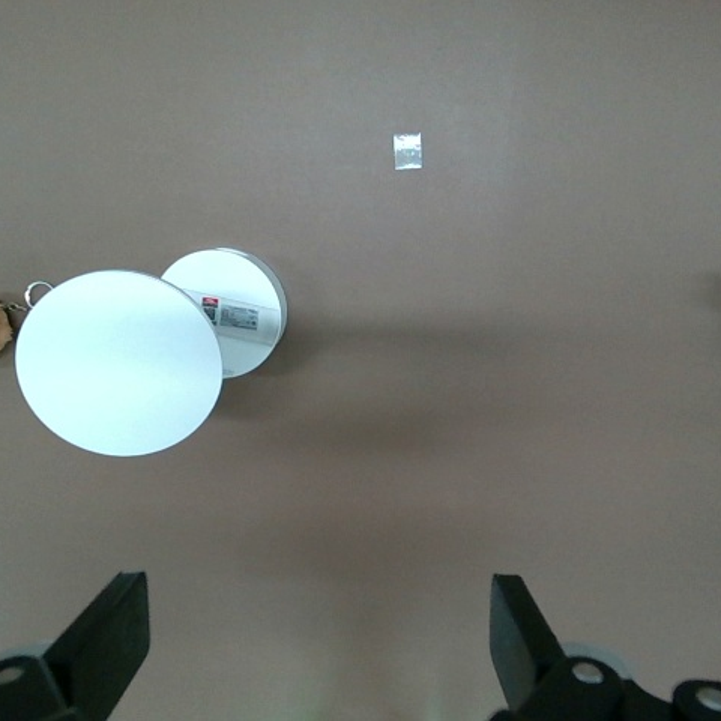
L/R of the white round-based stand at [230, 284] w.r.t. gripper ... left
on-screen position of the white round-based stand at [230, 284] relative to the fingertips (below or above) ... above
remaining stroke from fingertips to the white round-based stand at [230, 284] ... 36.4 centimetres
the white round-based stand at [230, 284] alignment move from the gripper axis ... left: 10.3 centimetres, then up: 10.4 centimetres
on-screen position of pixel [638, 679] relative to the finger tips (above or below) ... below
